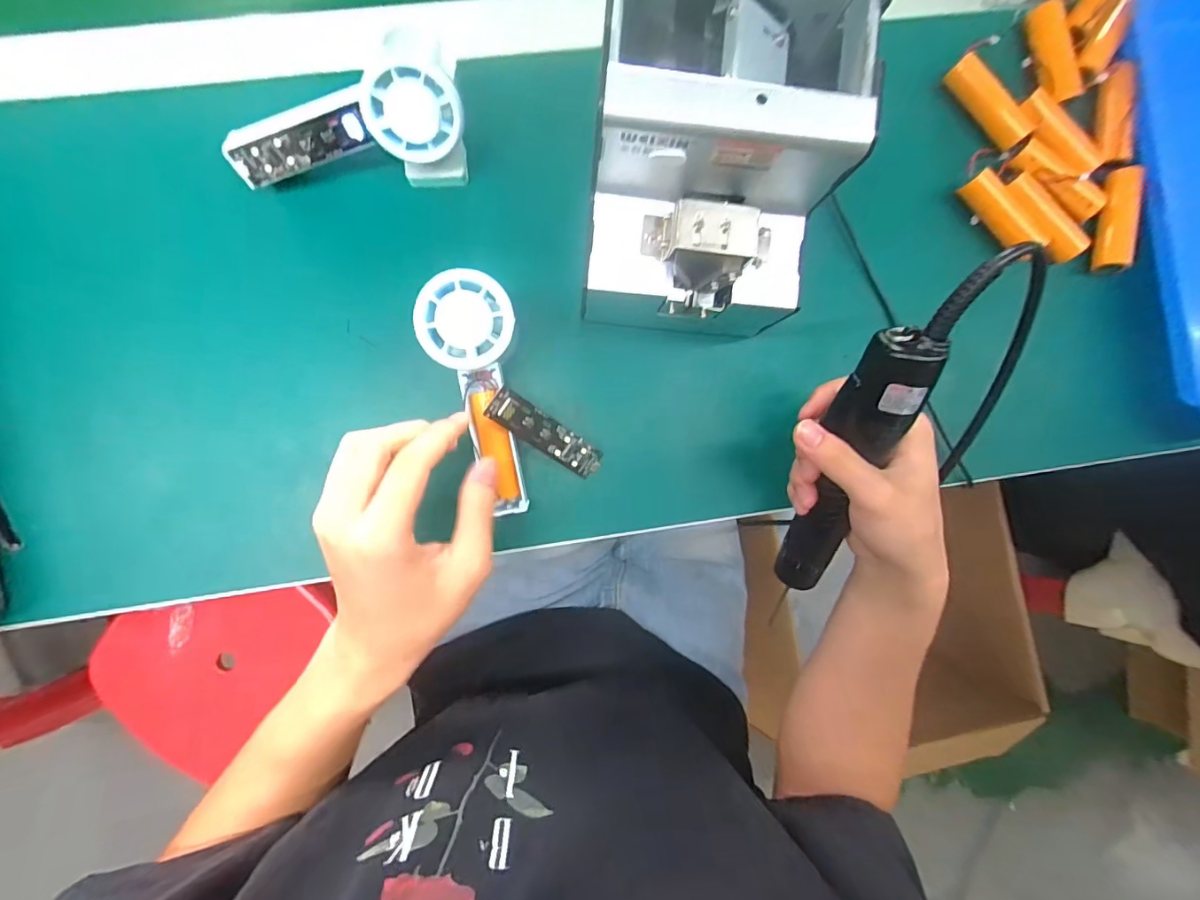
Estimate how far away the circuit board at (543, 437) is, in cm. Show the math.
Endpoints: (491, 399), (598, 469)
True size ≈ 8.4 cm
Apparent size = sqrt((598 - 491)^2 + (469 - 399)^2) = 128 px
Focal length ≈ 510 px
Depth = focal length * true size / apparent size = 510 * 8.4 / 128 = 33.5 cm
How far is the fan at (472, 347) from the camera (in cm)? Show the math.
Endpoints: (480, 271), (497, 516)
True size ≈ 15.6 cm
Apparent size = sqrt((497 - 480)^2 + (516 - 271)^2) = 246 px
Depth = focal length * true size / apparent size = 510 * 15.6 / 246 = 32.3 cm
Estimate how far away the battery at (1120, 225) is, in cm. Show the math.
Endpoints: (1125, 166), (1111, 269)
True size ≈ 7.4 cm
Apparent size = sqrt((1125 - 1111)^2 + (269 - 166)^2) = 104 px
Depth = focal length * true size / apparent size = 510 * 7.4 / 104 = 36.3 cm
